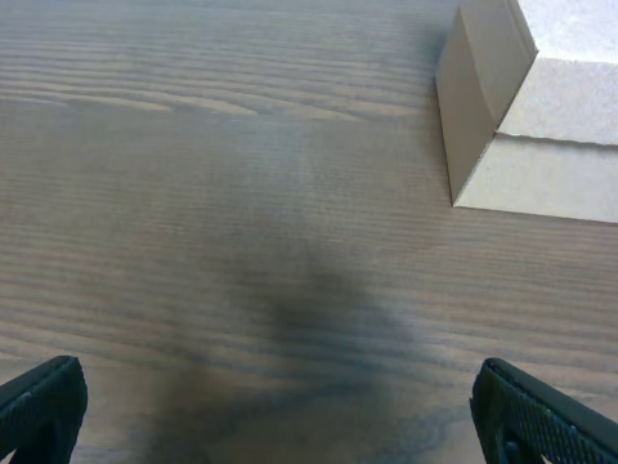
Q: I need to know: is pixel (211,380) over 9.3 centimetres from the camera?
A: Yes.
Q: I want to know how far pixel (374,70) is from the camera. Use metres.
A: The camera is 0.329 metres from pixel (374,70).
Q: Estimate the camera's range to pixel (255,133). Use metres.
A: The depth is 0.280 metres.
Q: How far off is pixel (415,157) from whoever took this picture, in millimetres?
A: 278 millimetres.
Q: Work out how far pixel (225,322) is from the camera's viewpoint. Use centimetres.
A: About 20.3 centimetres from the camera.
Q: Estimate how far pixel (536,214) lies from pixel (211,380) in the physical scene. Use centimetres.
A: It comes to 20.7 centimetres.
